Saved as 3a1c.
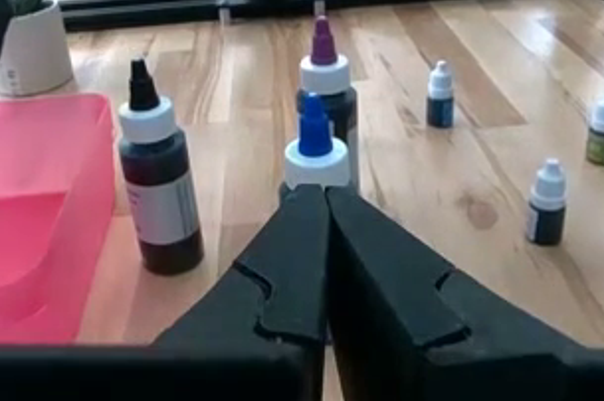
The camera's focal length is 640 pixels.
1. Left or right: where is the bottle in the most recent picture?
left
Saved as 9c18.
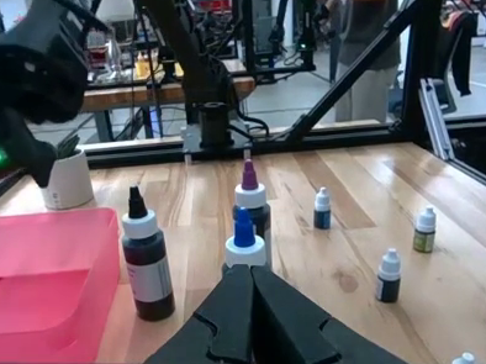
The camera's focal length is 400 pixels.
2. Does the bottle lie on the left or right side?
left
